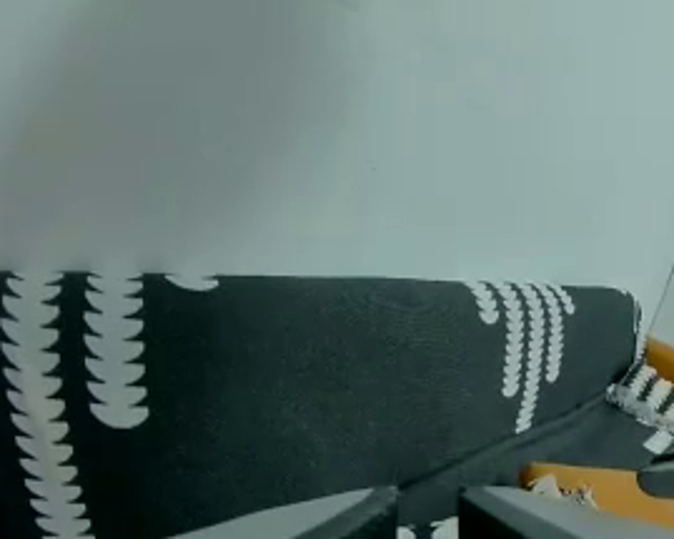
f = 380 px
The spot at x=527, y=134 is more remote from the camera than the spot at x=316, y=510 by 448 mm.
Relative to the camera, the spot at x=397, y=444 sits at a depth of 439 mm.
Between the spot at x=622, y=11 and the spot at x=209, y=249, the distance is 883 mm.
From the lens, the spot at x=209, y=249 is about 373 mm away.
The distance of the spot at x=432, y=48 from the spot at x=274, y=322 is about 362 mm.
